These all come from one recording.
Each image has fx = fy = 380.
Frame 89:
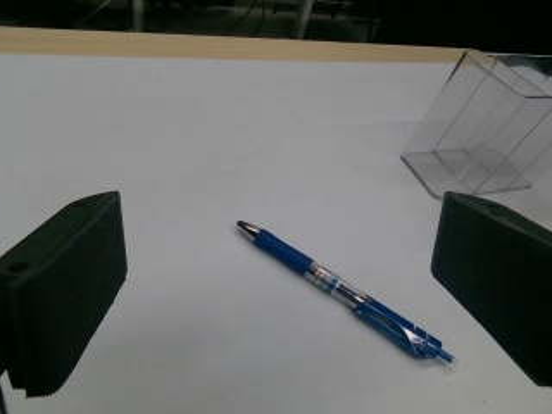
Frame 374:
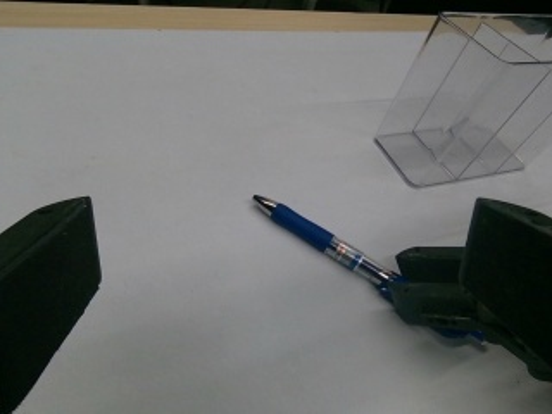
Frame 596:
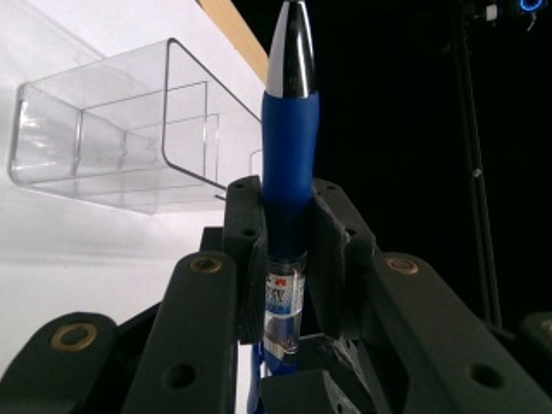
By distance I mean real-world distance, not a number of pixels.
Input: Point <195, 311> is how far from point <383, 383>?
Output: 3.8 cm
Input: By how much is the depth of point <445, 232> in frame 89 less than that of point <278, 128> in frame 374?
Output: 19.5 cm
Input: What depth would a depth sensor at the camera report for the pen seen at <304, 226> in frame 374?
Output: 22.8 cm
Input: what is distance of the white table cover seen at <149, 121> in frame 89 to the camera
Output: 30.6 cm
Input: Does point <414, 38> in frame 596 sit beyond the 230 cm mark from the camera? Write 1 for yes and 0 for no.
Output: 0
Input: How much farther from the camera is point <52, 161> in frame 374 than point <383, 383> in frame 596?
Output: 15.7 cm
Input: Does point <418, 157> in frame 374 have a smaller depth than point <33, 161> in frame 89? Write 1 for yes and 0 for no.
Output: 0
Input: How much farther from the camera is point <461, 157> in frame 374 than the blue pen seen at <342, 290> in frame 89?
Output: 4.2 cm
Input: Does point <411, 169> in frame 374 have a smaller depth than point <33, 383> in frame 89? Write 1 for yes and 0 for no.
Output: 0
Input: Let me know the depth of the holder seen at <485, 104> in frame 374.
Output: 23.0 cm
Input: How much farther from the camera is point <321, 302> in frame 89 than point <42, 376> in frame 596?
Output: 18.4 cm
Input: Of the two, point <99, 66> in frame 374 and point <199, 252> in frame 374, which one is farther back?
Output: point <99, 66> in frame 374
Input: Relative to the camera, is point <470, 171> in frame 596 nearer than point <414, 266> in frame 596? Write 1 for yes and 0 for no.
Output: 0
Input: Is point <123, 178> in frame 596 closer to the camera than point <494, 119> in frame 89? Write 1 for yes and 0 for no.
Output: 1
